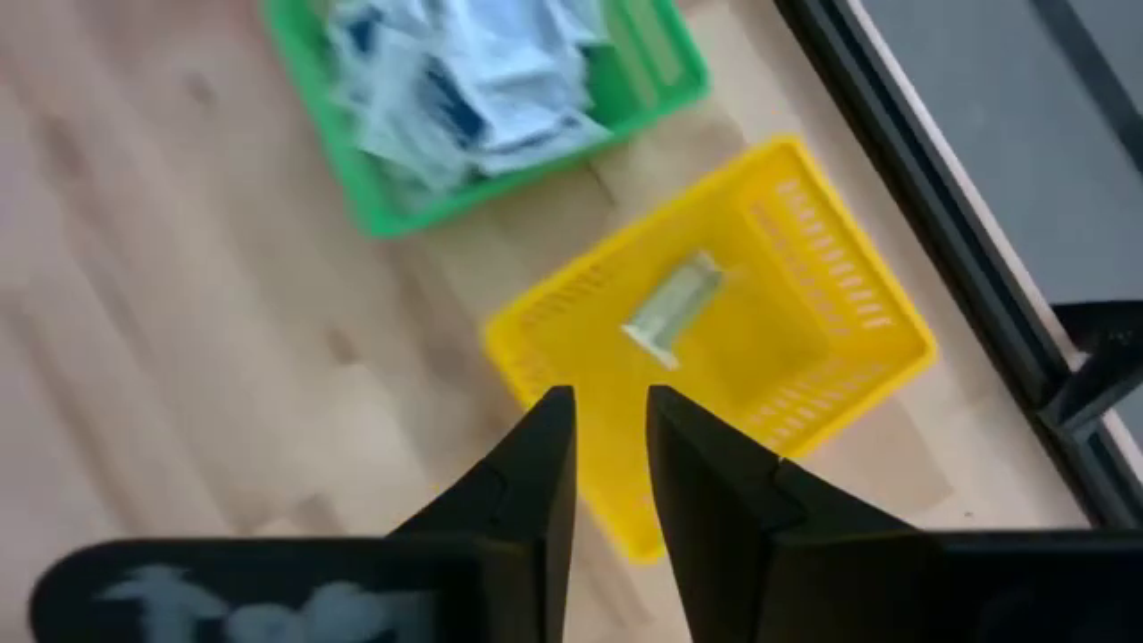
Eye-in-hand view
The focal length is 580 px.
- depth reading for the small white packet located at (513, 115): 22.9 centimeters
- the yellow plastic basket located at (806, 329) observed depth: 28.7 centimeters
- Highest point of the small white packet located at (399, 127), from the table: 5.4 centimeters
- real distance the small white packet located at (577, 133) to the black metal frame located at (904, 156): 17.2 centimeters
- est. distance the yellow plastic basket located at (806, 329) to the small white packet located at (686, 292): 6.3 centimeters
